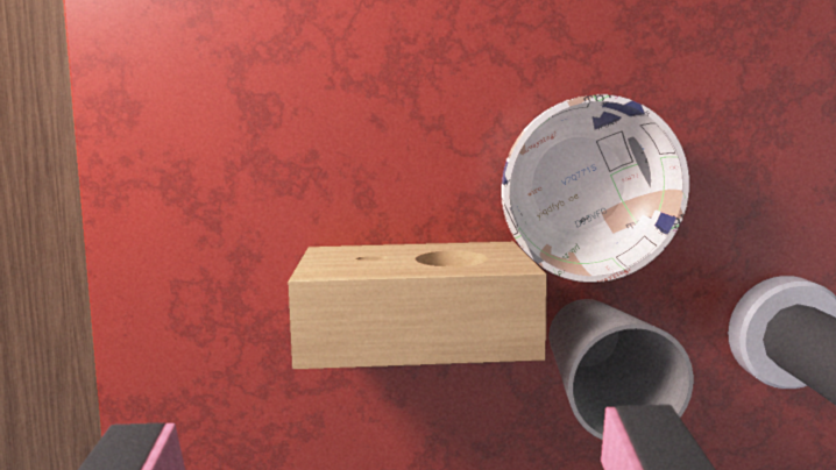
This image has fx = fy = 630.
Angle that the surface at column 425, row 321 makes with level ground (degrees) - 0 deg
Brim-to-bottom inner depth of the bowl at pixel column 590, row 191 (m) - 0.042 metres
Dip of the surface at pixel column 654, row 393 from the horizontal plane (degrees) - 83 deg
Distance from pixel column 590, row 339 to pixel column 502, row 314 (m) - 0.063 metres
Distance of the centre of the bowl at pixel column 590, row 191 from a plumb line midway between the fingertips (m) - 0.149 metres
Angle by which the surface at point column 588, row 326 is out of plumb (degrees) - 7 deg
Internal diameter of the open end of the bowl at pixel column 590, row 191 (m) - 0.126 metres
